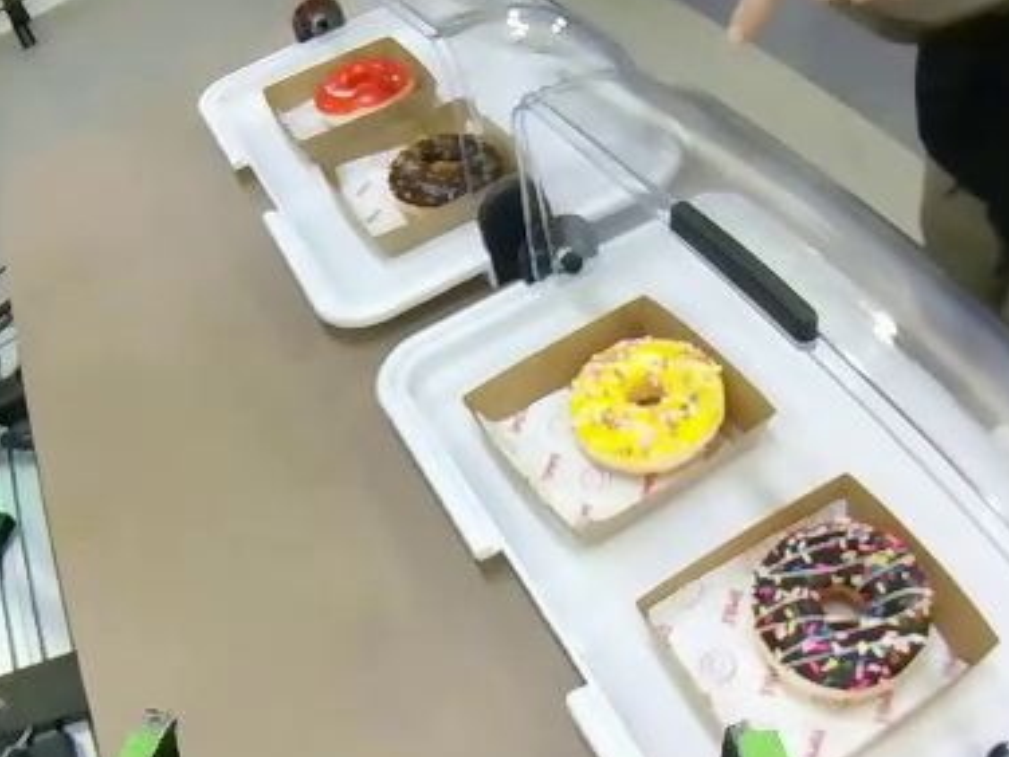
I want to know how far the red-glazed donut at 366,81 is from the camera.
~0.867 m
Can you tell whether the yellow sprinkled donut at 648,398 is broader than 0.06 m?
Yes
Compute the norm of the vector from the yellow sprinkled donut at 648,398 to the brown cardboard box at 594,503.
~0.078 m
